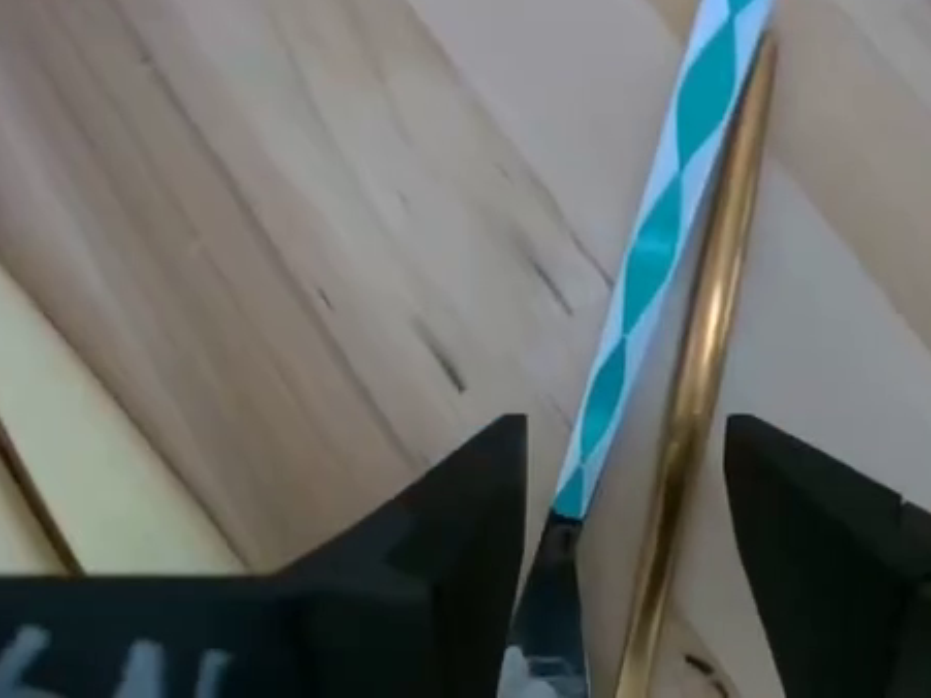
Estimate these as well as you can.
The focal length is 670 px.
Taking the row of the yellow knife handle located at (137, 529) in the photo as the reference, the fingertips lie above it.
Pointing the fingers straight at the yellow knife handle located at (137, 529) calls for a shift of 0.097 meters left and 0.028 meters down.
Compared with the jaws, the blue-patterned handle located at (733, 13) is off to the right.
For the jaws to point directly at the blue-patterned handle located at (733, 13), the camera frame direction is up.
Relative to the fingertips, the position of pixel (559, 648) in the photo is lower.
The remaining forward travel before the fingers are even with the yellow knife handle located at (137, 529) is 0.014 meters.
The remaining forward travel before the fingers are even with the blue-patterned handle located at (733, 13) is 0.051 meters.
